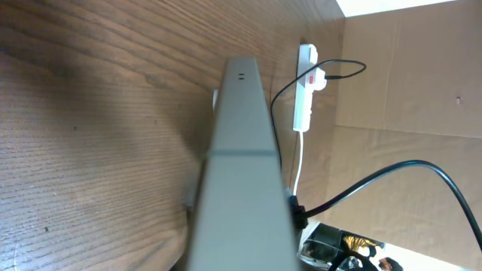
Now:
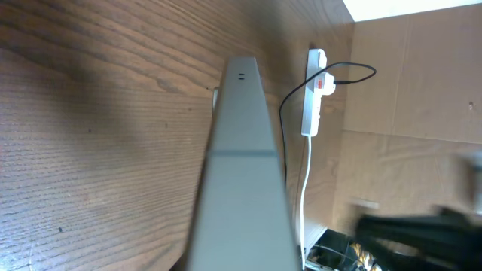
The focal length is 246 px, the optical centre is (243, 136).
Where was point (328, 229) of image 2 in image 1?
[321, 223]
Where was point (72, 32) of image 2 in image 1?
[54, 26]
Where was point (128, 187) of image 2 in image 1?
[117, 185]
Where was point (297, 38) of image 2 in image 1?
[288, 33]
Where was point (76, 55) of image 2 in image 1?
[59, 50]
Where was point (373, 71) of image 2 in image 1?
[363, 66]
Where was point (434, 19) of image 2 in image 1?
[423, 14]
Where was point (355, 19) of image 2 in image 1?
[345, 15]
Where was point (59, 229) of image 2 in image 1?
[45, 228]
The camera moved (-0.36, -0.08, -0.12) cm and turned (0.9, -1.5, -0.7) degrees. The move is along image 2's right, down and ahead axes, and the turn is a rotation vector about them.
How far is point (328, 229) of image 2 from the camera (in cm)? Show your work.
Same point in image 1: (321, 223)
Lens distortion: small
Without the rotation = (321, 223) rotated by (-0.9, 1.5, 0.7) degrees = (328, 229)
Shift in x = 328 - 328 = 0 px, too small to triangulate
Depth by eye: about 100.9 cm
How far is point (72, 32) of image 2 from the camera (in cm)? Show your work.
Same point in image 1: (54, 26)
Lens distortion: small
Without the rotation = (54, 26) rotated by (-0.9, 1.5, 0.7) degrees = (67, 30)
Shift in x = 67 - 72 = -5 px, too small to triangulate
Depth by eye: about 18.5 cm
